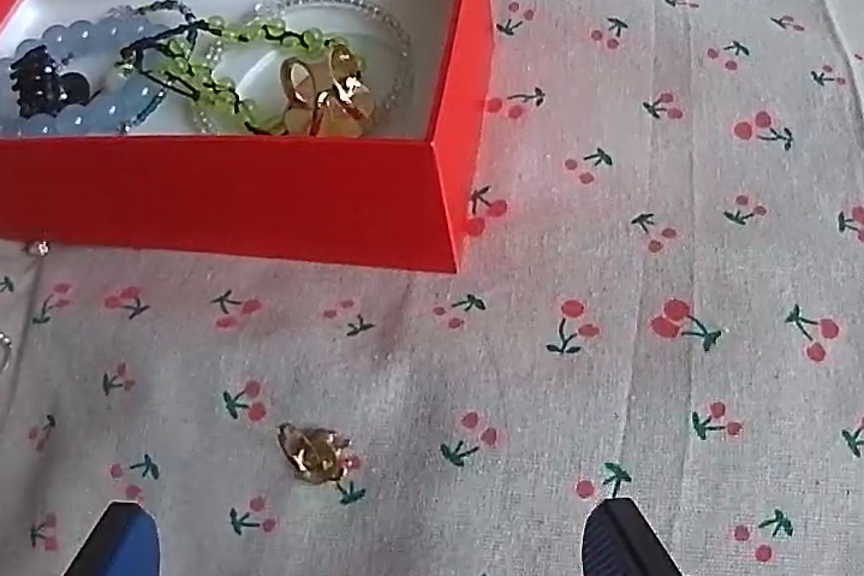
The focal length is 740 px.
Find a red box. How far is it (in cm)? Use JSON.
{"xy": [305, 199], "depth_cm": 18.3}
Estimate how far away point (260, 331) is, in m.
0.199
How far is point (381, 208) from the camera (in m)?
0.180
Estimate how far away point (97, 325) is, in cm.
21.3
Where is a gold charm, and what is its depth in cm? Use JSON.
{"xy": [332, 101], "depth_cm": 18.9}
